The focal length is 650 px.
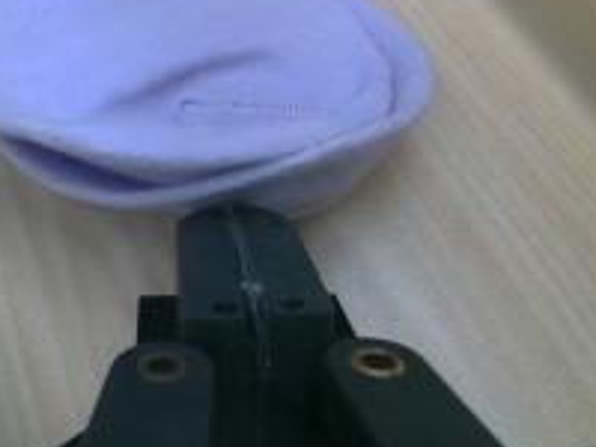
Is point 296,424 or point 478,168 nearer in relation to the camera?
point 296,424

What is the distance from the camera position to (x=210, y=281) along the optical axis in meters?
0.079

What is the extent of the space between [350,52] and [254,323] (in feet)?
0.182

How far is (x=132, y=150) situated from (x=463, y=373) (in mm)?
66

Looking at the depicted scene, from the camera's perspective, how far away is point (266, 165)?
97mm

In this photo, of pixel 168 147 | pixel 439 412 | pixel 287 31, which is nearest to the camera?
pixel 439 412

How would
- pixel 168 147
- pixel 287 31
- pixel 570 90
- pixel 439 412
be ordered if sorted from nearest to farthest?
1. pixel 439 412
2. pixel 168 147
3. pixel 287 31
4. pixel 570 90

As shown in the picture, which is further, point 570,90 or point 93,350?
point 570,90

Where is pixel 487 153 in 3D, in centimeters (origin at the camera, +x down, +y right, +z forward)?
(-1.3, 3.5, 13.3)

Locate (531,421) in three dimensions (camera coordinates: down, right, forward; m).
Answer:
(0.032, 0.036, 0.112)

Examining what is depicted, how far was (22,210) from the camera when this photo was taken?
11.8cm

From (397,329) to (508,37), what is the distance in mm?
70

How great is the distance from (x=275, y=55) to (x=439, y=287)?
49 mm

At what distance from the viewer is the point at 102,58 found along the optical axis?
108 mm

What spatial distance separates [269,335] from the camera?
0.073 metres

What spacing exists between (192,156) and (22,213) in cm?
4.5

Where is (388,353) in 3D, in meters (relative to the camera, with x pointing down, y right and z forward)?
(0.014, 0.009, 0.073)

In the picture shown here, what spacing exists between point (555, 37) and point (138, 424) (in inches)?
4.94

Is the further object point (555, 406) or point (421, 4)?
point (421, 4)

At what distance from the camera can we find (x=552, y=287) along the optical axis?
12.2 centimetres

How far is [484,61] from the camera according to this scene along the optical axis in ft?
0.468

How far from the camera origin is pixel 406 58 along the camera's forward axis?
11.5cm

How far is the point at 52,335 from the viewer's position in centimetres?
10.8
